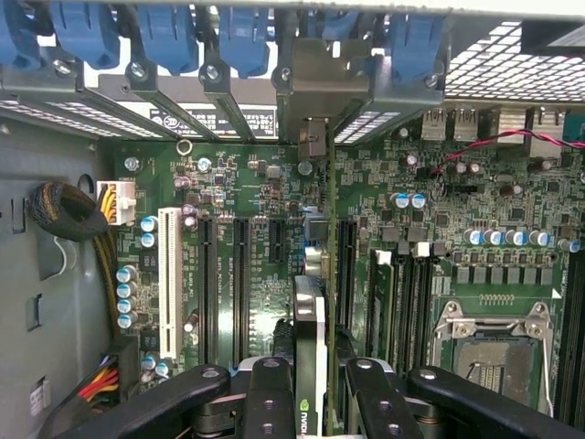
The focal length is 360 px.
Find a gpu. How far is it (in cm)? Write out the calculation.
Position in the image: (309, 338)
Opposite edges: (294, 355), (326, 355)
Span in pixels = 326 - 294 = 32 px
Real span ≈ 1.2 cm
Distance = focal length * real span / span in pixels = 360 * 1.2 / 32 = 13.5 cm
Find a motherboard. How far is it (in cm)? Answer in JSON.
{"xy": [247, 201], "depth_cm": 21.1}
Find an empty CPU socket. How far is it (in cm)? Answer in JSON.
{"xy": [489, 352], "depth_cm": 22.2}
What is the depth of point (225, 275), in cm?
21.5
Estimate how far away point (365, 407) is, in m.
0.081
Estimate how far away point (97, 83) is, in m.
0.104
